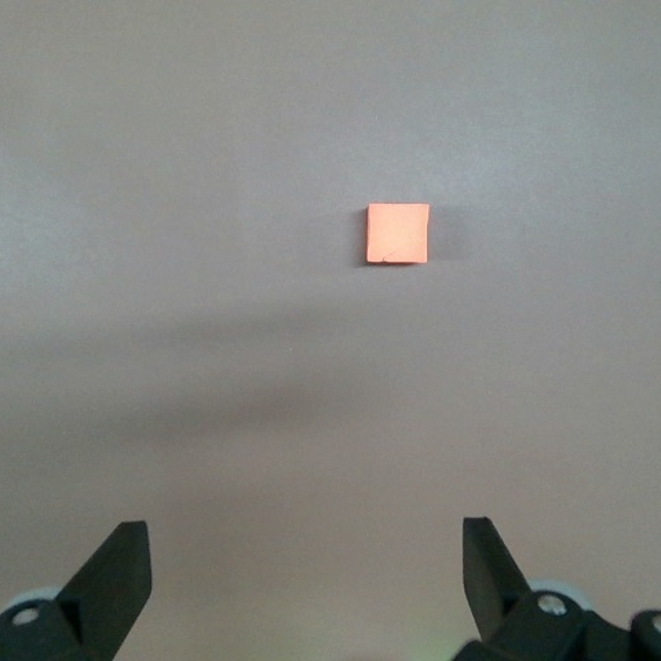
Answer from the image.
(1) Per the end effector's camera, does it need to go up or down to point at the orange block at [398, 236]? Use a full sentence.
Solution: For the fingers to point right at the orange block at [398, 236], the wrist-cam view says move up.
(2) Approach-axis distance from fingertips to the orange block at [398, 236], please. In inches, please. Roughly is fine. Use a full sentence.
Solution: Measured along the approach axis, the fingertips are short of the orange block at [398, 236] by 17 inches.
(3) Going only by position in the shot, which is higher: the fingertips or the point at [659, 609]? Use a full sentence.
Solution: The fingertips are higher in the shot.
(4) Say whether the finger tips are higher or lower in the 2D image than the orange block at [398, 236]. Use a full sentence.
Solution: In the 2D image, the finger tips appear lower than the orange block at [398, 236].
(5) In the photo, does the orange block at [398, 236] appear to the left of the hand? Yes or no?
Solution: No
